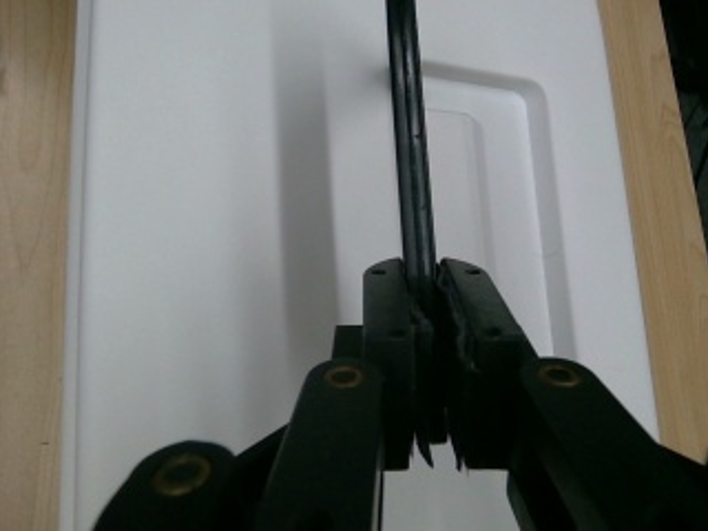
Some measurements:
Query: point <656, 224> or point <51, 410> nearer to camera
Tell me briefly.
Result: Point <51, 410> is closer to the camera.
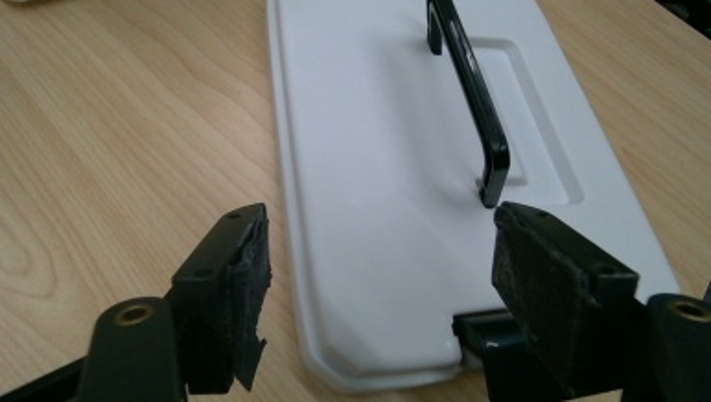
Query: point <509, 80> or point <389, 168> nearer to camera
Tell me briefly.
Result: Point <389, 168> is closer to the camera.
